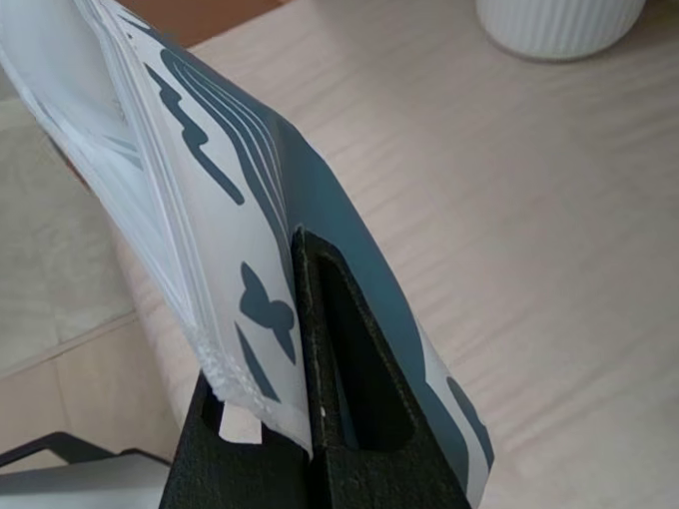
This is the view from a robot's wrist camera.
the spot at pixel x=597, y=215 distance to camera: 13.7 inches
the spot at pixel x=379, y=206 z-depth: 14.2 inches
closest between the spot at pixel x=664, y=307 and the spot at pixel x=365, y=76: the spot at pixel x=664, y=307
